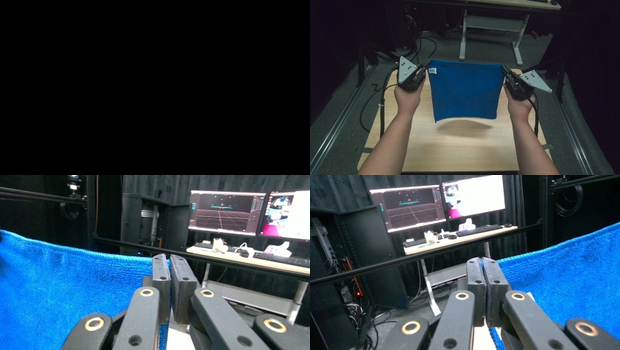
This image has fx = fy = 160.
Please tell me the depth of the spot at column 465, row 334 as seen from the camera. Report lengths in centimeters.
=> 5
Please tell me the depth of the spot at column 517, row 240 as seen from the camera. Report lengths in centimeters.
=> 250
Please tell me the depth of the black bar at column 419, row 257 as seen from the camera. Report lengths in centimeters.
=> 102
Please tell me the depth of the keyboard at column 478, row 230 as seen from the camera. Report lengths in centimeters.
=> 144
